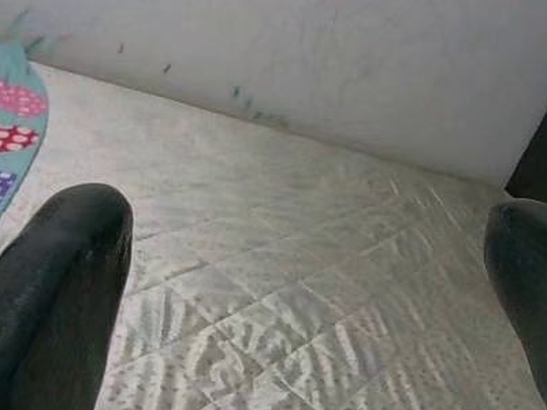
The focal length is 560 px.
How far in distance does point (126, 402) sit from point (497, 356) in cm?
59.1

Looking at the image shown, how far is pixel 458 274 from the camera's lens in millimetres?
1074

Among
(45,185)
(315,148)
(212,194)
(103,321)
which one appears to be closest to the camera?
(103,321)

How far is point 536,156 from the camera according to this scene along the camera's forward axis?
1490 mm

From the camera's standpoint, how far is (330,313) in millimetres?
831

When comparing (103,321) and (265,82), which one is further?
(265,82)

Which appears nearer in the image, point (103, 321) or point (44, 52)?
point (103, 321)

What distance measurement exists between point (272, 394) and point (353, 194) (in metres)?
0.64

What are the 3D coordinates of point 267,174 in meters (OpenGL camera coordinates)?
(-0.012, 0.065, -1.173)

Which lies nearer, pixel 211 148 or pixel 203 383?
pixel 203 383

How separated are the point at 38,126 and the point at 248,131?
48.7cm

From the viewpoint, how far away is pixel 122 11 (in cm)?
127.8

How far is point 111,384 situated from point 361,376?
320 mm

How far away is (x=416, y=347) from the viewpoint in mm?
831

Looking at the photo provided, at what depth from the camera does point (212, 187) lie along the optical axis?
40.96 inches

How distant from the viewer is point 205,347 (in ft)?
2.26

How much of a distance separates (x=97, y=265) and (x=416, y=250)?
3.502ft

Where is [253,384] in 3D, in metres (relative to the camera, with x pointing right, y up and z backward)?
(-0.023, -0.211, -0.663)

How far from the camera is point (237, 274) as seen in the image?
839mm

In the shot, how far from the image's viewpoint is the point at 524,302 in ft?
0.30

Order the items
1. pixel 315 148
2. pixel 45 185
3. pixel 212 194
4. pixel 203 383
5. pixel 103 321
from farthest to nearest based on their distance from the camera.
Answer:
1. pixel 315 148
2. pixel 212 194
3. pixel 45 185
4. pixel 203 383
5. pixel 103 321

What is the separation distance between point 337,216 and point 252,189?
0.18m

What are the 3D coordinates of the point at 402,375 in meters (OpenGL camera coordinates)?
(0.177, -0.232, -0.767)
